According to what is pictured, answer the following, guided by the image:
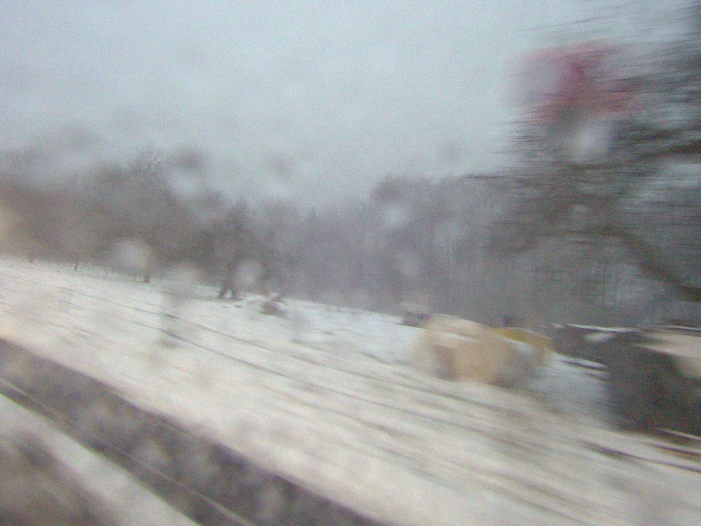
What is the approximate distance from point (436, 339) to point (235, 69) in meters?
7.94

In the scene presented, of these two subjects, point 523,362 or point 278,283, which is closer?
point 523,362

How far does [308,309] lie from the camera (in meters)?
26.9

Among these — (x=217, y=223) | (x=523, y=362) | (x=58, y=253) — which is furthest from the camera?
(x=58, y=253)

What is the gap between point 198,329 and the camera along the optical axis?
883 centimetres

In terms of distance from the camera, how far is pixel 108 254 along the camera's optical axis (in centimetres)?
2477

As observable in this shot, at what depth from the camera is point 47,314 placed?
6615mm

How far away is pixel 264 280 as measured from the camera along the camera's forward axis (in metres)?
23.8

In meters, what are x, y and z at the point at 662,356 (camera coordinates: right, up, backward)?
(4.15, -1.19, -5.74)

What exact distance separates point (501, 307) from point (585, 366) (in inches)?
439

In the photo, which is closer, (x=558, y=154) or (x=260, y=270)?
(x=558, y=154)

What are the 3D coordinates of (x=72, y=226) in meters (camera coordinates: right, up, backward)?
(-20.85, 2.61, -32.44)

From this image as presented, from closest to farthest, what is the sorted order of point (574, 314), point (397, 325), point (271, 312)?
point (574, 314)
point (271, 312)
point (397, 325)

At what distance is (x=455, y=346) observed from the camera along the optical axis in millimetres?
8032

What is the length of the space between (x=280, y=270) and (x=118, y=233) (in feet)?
33.2

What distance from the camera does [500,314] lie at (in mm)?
8470

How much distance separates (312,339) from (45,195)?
115ft

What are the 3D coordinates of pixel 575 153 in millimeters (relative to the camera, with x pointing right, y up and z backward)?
(1155, 539, -2249)

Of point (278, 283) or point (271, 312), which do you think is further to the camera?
point (278, 283)

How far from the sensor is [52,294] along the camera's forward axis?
9816 millimetres

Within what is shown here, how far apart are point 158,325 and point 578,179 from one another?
7579 millimetres

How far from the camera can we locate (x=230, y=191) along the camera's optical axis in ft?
3.92

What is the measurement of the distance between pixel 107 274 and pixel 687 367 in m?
34.6
